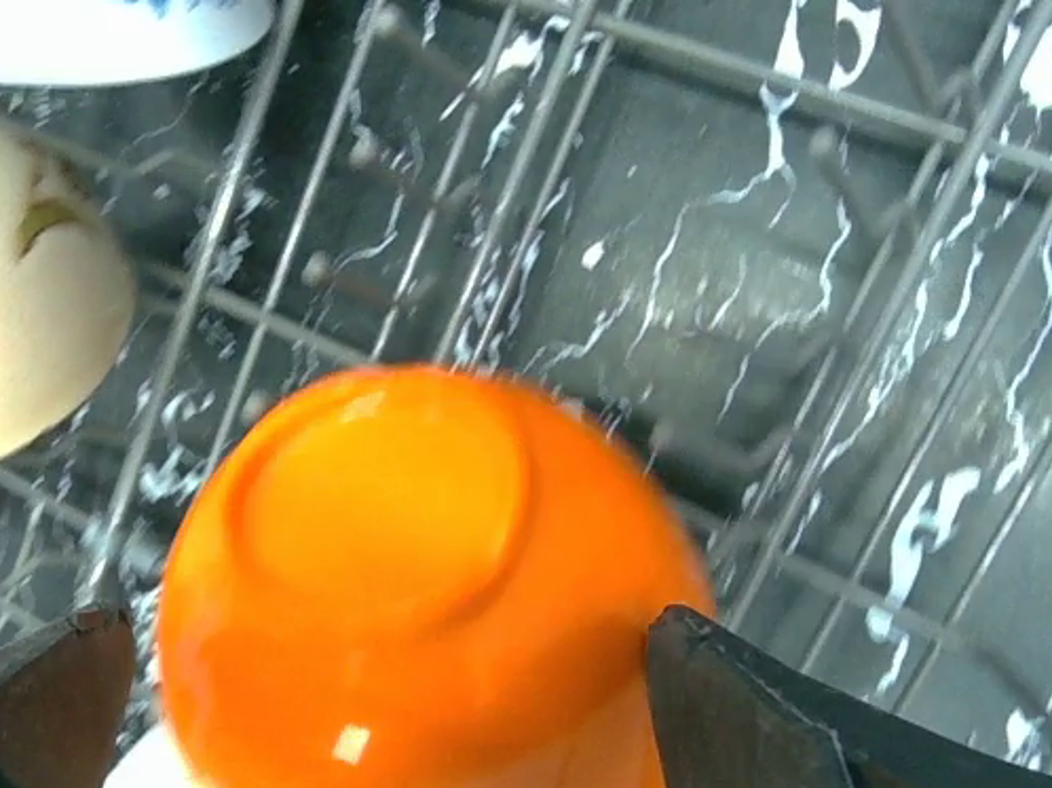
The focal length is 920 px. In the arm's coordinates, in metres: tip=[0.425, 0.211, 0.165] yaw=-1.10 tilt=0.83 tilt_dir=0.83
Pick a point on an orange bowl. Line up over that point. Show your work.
Orange bowl: pixel (431, 558)
Spot straight below the gripper: (382, 624)
Offset right in the image ≈ 0.009 m
Offset up in the image ≈ 0.011 m
Image right, in the arm's axes = (cos(yaw), sin(yaw)) = (cos(-1.10), sin(-1.10)) = (0.454, -0.891)
Image up, in the arm's axes = (-sin(yaw), cos(yaw)) = (0.891, 0.454)
Move = offset right × image right + offset up × image up = 0.009 × (0.454, -0.891) + 0.011 × (0.891, 0.454) = (0.014, -0.003) m
Target = tip + move = (0.425, 0.211) + (0.014, -0.003) = (0.439, 0.208) m
Length of the move = √(0.014² + (-0.003)²) = 0.014 m
Lined up before moving (within 0.02 m)? 0.014 < 0.02, so yes
